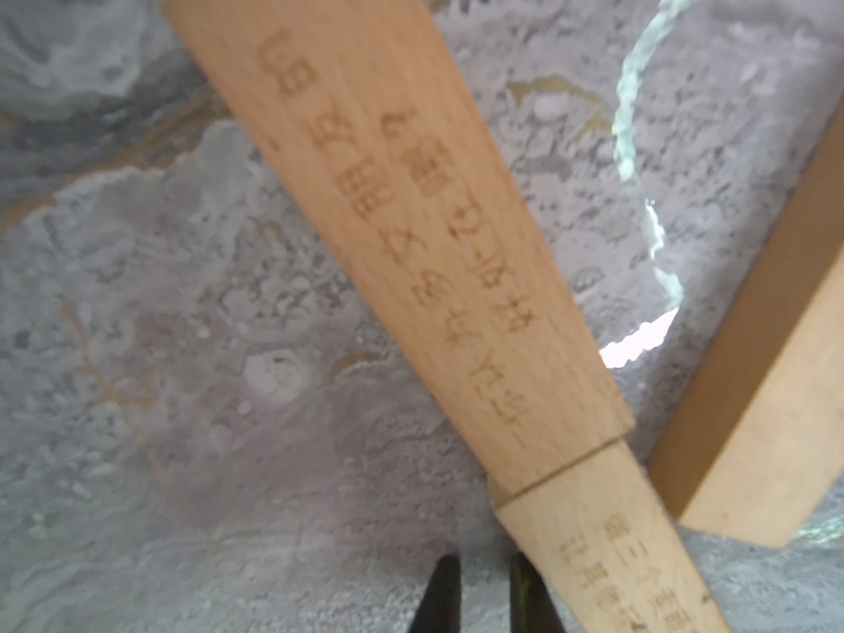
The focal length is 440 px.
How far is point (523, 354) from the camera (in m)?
0.063
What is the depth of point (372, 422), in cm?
8.2
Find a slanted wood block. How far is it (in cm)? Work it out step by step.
Location: (589, 523)
Edges: (579, 621), (690, 559)
Apparent size = sqrt((690 - 579)^2 + (621 - 559)^2) = 127 px
Actual size ≈ 2.4 cm
Distance = focal length * actual size / apparent size = 440 * 2.4 / 127 = 8.3 cm
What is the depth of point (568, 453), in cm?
7.0
